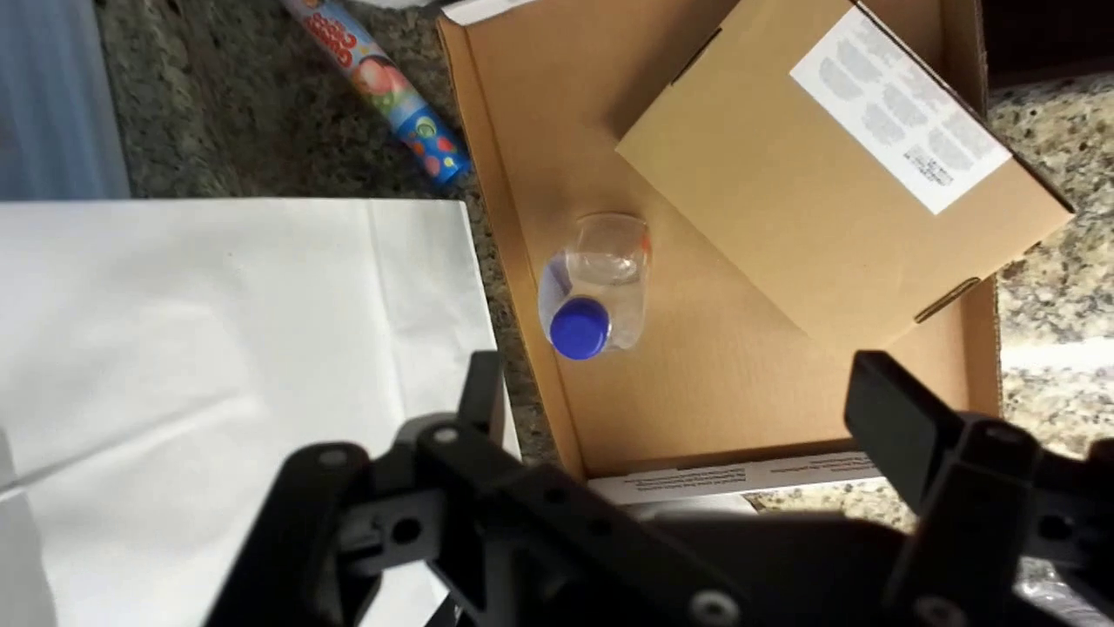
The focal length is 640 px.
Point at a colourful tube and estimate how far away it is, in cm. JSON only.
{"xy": [383, 86], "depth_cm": 46.0}
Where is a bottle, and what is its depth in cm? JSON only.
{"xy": [600, 288], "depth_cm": 36.1}
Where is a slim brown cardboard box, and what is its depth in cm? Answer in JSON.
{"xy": [810, 192], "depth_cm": 41.7}
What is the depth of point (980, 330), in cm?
45.1
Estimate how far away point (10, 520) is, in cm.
16.6
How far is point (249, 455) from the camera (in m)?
0.238
